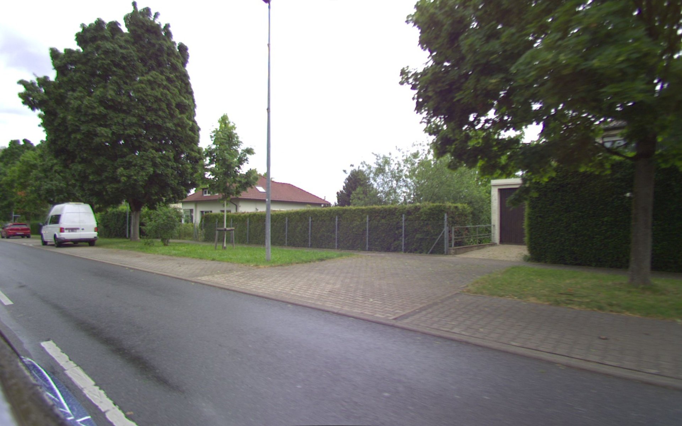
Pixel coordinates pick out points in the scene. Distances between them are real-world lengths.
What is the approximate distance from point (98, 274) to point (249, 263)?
4064 mm

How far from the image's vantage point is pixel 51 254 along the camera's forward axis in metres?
16.2

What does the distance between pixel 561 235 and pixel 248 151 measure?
12114mm

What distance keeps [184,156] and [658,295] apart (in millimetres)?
23797

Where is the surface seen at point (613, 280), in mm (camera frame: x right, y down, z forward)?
(5332, 1274, 6791)

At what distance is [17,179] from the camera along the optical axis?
35.6 m

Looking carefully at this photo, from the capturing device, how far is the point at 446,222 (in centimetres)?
1297

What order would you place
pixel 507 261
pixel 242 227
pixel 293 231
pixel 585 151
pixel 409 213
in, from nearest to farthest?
pixel 585 151 → pixel 507 261 → pixel 409 213 → pixel 293 231 → pixel 242 227

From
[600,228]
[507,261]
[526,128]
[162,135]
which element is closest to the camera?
[526,128]

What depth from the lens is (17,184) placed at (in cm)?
3556

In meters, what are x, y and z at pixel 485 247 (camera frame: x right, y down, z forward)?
(6.39, 1.49, 15.13)

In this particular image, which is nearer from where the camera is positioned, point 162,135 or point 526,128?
point 526,128

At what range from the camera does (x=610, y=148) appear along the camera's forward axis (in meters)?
6.41

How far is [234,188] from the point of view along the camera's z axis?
53.4ft

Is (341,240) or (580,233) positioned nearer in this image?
(580,233)

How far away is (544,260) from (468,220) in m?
4.48

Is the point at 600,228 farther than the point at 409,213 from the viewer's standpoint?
No

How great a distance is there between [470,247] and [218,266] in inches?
367

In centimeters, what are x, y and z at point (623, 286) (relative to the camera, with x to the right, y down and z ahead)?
(516, 130, 635)

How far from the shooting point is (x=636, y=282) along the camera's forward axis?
631 centimetres

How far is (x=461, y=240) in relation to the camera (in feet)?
46.9

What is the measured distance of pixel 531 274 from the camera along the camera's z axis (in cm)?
812

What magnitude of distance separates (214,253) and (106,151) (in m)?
11.4
